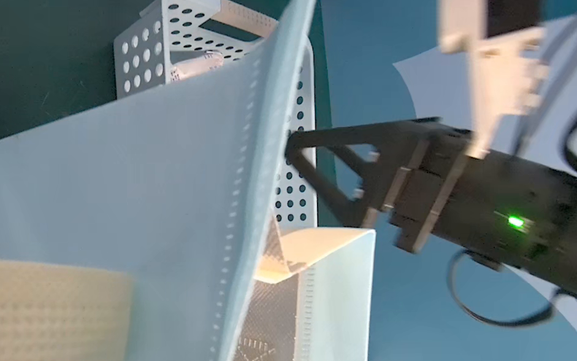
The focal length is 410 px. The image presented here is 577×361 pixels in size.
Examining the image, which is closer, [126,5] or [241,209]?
[241,209]

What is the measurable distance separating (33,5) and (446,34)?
0.283 meters

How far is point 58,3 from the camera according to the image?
0.314 meters

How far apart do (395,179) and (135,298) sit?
20.2 cm

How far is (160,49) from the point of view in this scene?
1.046 ft

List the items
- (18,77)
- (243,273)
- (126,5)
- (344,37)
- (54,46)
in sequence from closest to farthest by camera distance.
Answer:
(243,273)
(18,77)
(54,46)
(126,5)
(344,37)

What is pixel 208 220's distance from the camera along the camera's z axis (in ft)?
0.311

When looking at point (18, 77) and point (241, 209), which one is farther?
point (18, 77)

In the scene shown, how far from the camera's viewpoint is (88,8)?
336 mm

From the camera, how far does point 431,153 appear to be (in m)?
0.277

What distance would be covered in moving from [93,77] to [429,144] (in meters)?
0.260

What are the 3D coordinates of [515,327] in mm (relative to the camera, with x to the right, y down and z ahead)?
(293, 190, 633)

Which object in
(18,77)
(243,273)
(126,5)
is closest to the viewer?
(243,273)

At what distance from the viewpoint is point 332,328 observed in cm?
23.4

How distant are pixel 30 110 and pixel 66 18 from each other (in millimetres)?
79

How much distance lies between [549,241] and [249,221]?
22.5cm

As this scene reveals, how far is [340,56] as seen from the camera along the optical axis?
701 millimetres

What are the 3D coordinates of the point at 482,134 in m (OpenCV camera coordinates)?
(0.105, -0.021, 0.278)

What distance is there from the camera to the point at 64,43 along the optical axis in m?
0.316

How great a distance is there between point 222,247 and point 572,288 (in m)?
0.238

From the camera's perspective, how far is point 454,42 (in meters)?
0.275

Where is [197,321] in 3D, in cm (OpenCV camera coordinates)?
(-2.1, 3.0, 8.9)

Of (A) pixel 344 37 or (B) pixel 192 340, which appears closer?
(B) pixel 192 340
